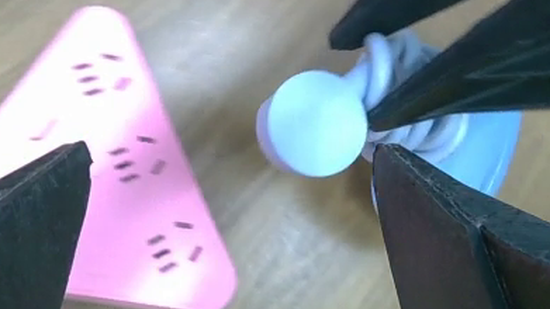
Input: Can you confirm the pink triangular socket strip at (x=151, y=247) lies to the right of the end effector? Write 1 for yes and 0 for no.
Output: 0
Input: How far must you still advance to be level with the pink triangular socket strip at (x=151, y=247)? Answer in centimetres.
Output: 1.5 centimetres
